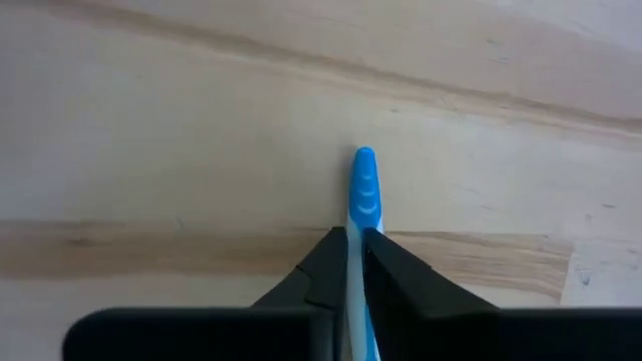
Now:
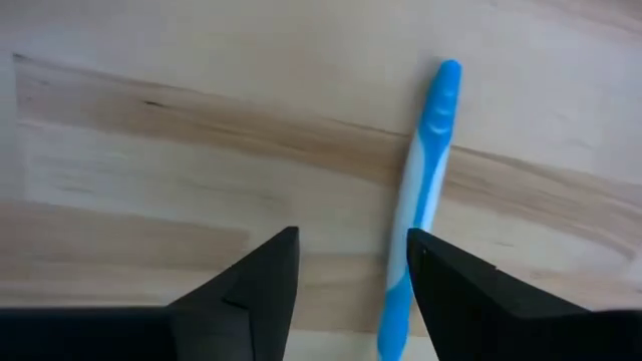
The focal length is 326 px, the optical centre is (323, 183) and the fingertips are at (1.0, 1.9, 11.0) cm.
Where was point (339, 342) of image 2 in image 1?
out of view
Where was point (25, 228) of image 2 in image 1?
out of view
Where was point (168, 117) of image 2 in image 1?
[96, 252]
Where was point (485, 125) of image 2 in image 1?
[409, 208]
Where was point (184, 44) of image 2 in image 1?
[109, 178]
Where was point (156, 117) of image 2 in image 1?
[83, 254]
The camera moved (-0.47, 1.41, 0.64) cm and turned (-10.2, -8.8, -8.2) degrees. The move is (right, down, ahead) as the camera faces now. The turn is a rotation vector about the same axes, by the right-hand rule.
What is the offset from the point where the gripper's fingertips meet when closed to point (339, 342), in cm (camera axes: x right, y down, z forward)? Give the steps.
In image 1: out of view, so can't triangulate
Depth: about 14.5 cm
Right of the camera = (x - centre x) * depth / focal length = (339 - 323) * 14.5 / 326 = 0.7 cm
Down from the camera = (y - centre y) * depth / focal length = (342 - 183) * 14.5 / 326 = 7.1 cm
From the fingertips = (right, down, depth) - fingertips = (0.7, 7.1, 14.5) - (1.0, 1.9, 11.0) = (-0.3, 5.2, 3.5) cm
Is that point where the fingertips would close? no
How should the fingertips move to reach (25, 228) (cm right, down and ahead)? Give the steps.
In image 1: out of view, so can't triangulate
Depth: about 10.6 cm
Right of the camera = (x - centre x) * depth / focal length = (25 - 323) * 10.6 / 326 = -9.7 cm
Down from the camera = (y - centre y) * depth / focal length = (228 - 183) * 10.6 / 326 = 1.5 cm
From the fingertips = (right, down, depth) - fingertips = (-9.7, 1.5, 10.6) - (1.0, 1.9, 11.0) = (-10.7, -0.4, -0.4) cm
Is that point where the fingertips would close? no
